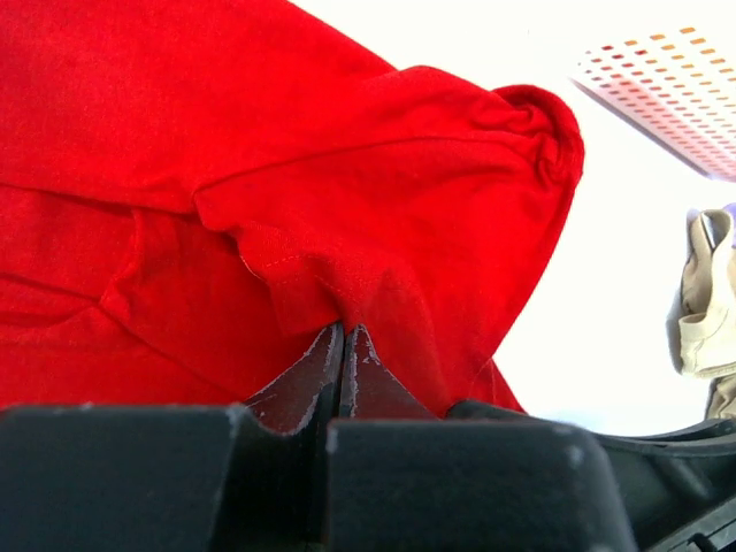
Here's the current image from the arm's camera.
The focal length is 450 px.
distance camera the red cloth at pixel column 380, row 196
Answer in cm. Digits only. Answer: 21.7
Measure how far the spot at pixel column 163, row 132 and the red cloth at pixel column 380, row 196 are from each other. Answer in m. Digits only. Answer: 0.097
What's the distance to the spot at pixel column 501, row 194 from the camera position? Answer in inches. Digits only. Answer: 9.3
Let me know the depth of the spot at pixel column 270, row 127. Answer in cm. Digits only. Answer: 19.2
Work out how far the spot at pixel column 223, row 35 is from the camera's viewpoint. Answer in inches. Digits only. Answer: 7.2
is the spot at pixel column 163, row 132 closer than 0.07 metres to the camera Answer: no
